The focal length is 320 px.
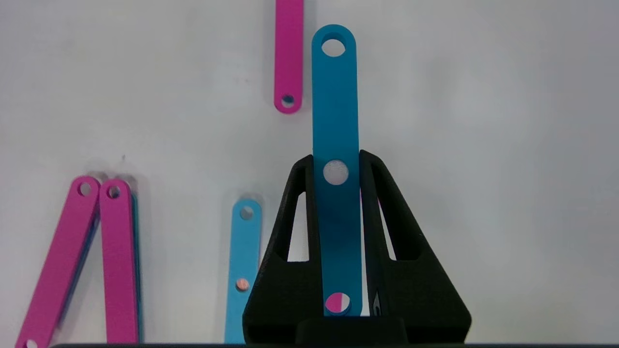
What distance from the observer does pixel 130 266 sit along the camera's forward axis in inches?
8.51

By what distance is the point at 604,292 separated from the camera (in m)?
0.237

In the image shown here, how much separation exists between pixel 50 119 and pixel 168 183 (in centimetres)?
9.7

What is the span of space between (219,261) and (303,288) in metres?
0.167

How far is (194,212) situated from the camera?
229 millimetres

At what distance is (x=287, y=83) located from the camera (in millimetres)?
219

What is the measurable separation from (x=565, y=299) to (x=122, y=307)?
0.323 m

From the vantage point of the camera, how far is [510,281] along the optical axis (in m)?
0.235

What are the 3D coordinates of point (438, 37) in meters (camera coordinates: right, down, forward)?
(0.097, -0.108, 0.241)

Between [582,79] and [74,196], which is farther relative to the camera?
[582,79]

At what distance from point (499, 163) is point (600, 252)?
10.2cm

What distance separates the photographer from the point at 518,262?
0.236m

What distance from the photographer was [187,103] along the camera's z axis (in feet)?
0.759

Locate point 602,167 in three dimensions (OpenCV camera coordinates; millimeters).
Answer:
(224, -8, 241)

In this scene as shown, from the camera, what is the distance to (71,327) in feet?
0.735

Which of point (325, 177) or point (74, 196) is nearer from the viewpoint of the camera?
point (325, 177)

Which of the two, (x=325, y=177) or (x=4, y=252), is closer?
(x=325, y=177)

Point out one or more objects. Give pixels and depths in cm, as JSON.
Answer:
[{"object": "blue strip", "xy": [335, 106], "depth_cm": 13.6}]
